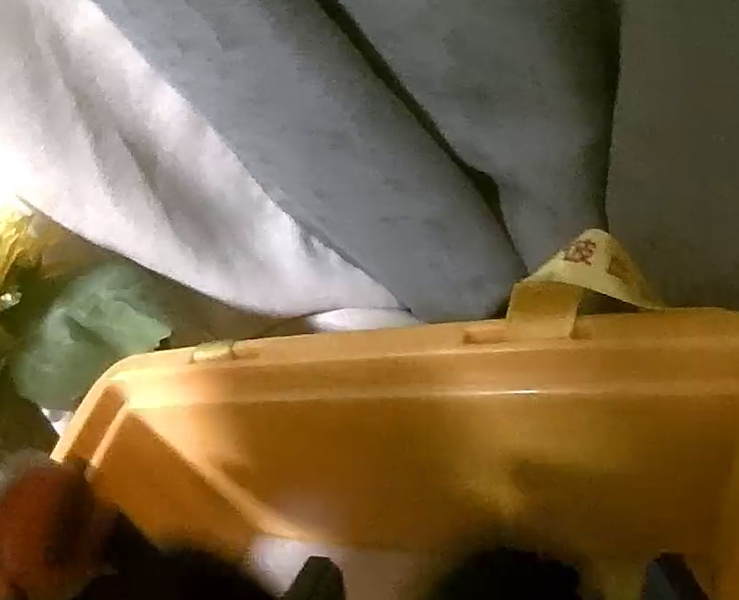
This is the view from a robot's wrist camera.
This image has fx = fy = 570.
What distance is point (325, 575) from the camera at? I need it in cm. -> I'd say 10.1 cm.
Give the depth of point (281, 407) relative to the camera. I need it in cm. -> Looks like 21.3 cm.
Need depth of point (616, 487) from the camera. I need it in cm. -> That's 18.0 cm.
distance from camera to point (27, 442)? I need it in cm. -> That's 27.4 cm.
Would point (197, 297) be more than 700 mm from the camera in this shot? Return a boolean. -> False
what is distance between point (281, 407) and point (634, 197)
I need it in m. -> They're about 0.145 m apart.
